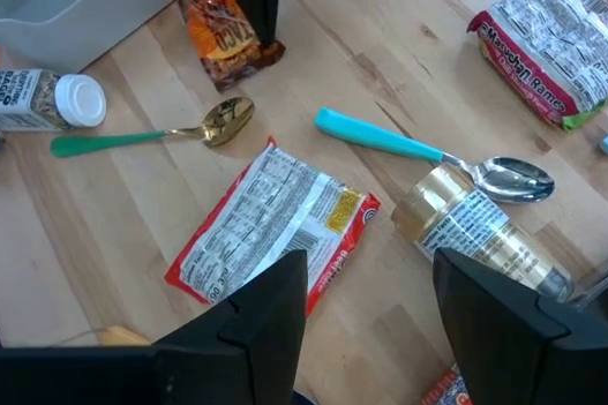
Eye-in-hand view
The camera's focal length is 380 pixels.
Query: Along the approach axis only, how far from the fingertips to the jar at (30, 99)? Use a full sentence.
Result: The jar at (30, 99) lies ahead of the gripper tips, along the gripper axis, by 23 centimetres.
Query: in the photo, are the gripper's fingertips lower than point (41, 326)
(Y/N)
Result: N.
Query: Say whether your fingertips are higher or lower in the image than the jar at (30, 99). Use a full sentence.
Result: The fingertips are lower in the image.
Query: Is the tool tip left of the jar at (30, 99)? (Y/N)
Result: N
